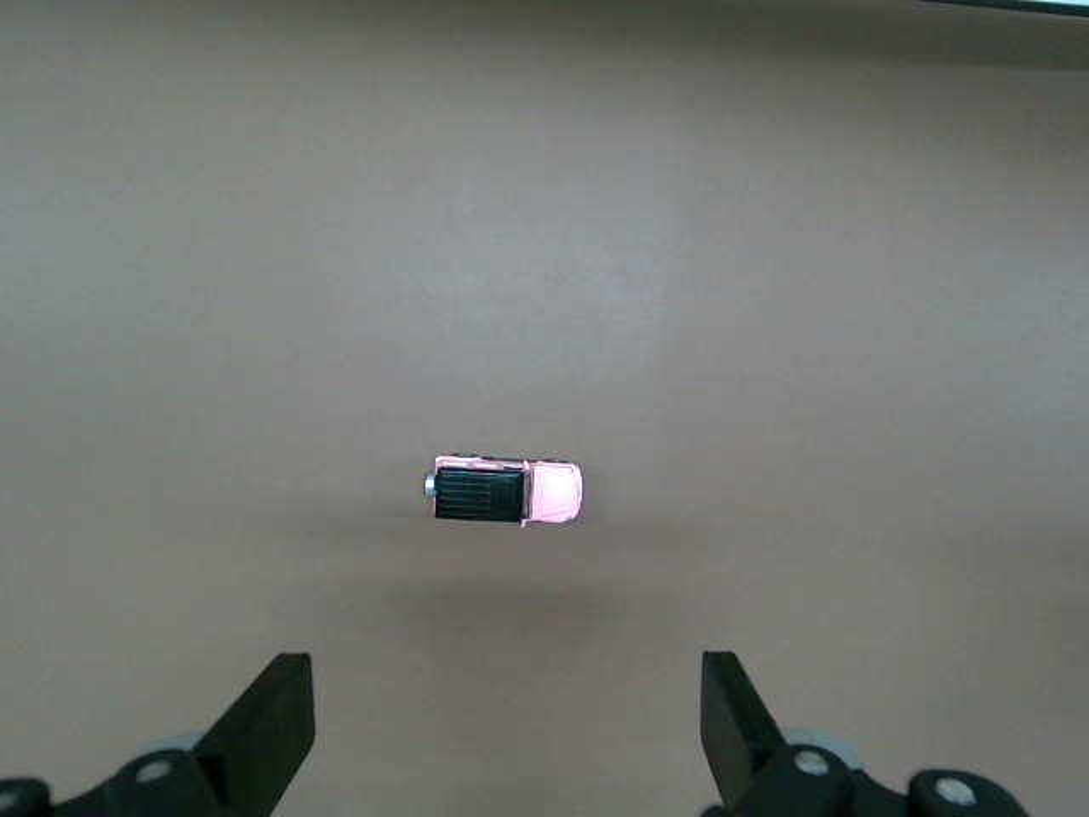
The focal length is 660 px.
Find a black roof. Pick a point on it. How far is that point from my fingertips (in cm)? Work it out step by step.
Where the fingertips would meet: at (508, 665), depth ≈ 16.4 cm
Black roof: at (467, 494), depth ≈ 54.5 cm
Forward = object depth − fingertip depth = 54.5 − 16.4 = 38.1 cm
Right of the fingertips ≈ -5.8 cm
Down from the fingertips ≈ 0.2 cm
Total distance = √(forward² + right² + down²) = √(38.1² + (-5.8)² + 0.2²) = 38.5 cm
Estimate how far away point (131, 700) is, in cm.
58.1
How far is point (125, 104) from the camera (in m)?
0.552
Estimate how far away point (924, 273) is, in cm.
58.6
